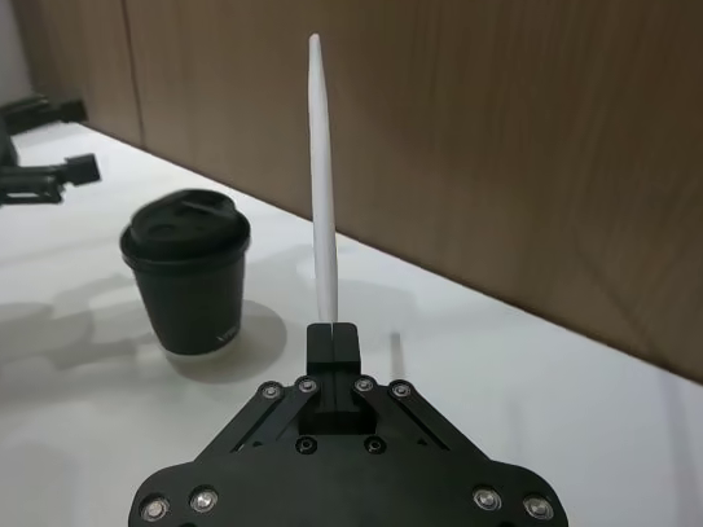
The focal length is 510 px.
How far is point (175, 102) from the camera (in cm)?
65.6
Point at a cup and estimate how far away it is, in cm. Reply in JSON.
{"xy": [190, 282], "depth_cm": 31.8}
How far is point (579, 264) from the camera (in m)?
0.381
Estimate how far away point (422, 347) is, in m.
0.385
